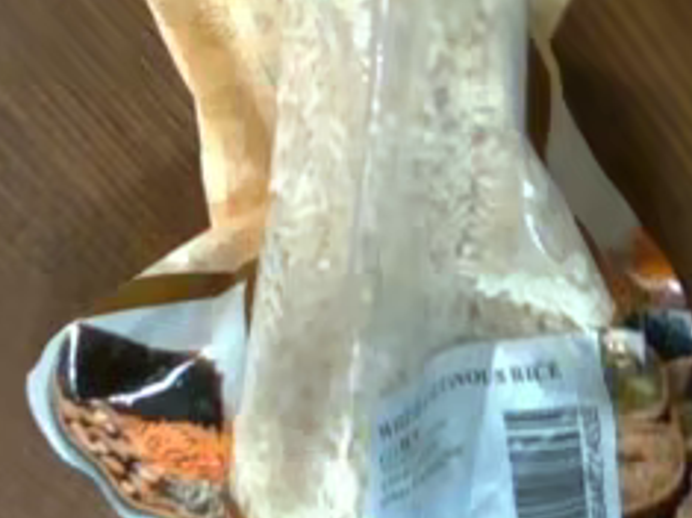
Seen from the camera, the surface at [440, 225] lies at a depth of 0.132 metres.
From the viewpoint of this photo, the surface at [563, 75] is 0.161 metres away.
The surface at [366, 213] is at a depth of 0.129 metres.
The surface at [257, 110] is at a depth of 0.156 metres.
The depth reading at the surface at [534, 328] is 0.141 metres.
